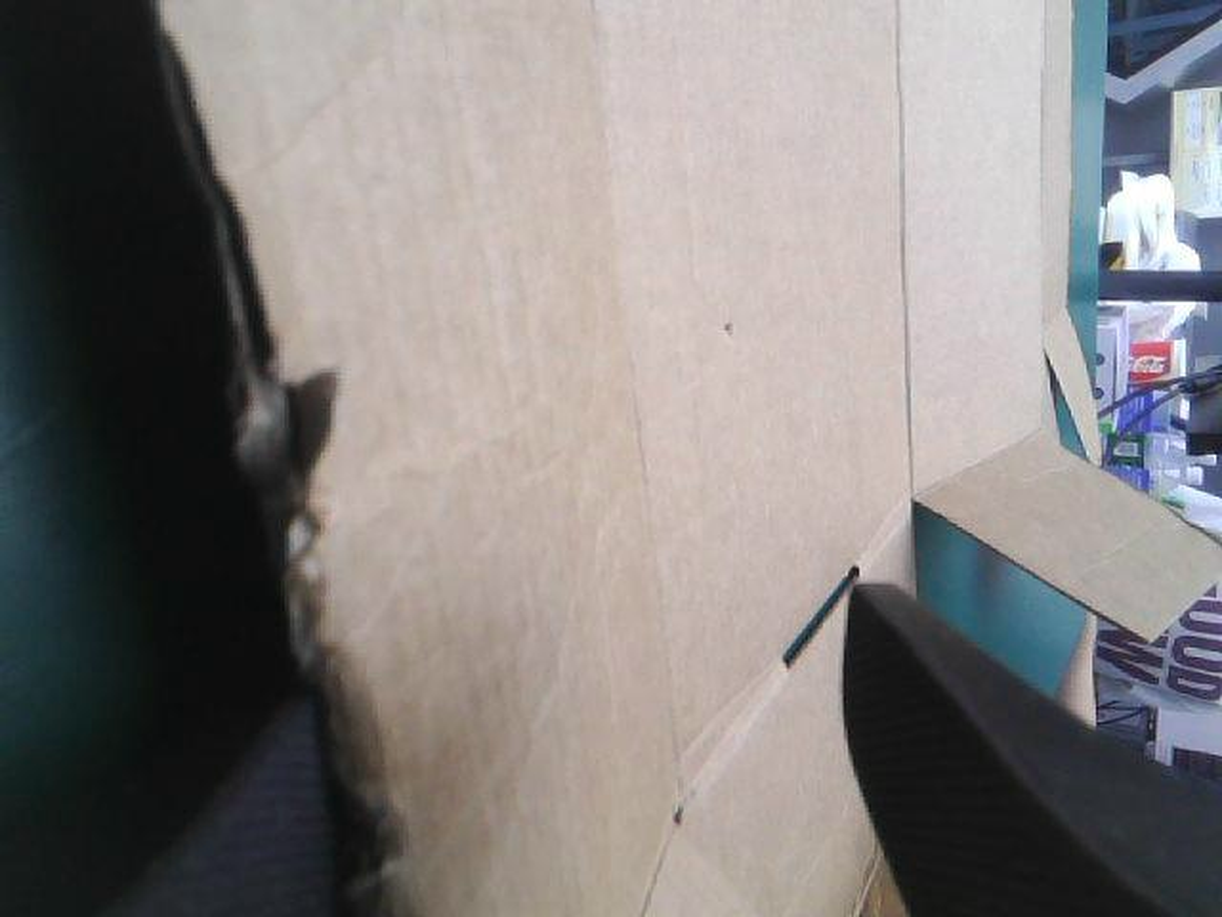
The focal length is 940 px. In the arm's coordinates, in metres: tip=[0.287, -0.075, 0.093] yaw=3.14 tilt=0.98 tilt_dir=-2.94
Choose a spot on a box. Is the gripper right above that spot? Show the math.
Box: pixel (659, 300)
Where the gripper would land: (497, 627)
Gap right in the image ≈ 0.056 m
Gap up in the image ≈ 0.041 m
Image right, in the arm's axes = (cos(yaw), sin(yaw)) = (cos(3.14), sin(3.14)) = (-1.000, 0.002)
Image up, in the arm's axes = (-sin(yaw), cos(yaw)) = (-0.002, -1.000)
Move = gap right * image right + gap up * image up = 0.056 * (-1.000, 0.002) + 0.041 * (-0.002, -1.000) = (-0.056, -0.041) m
New position = tip + move = (0.287, -0.075) + (-0.056, -0.041) = (0.231, -0.116) m
Distance to move = sqrt((-0.056)^2 + (-0.041)^2) = 0.069 m
Lined up (within 0.02 m)? 0.069 >= 0.02, so no
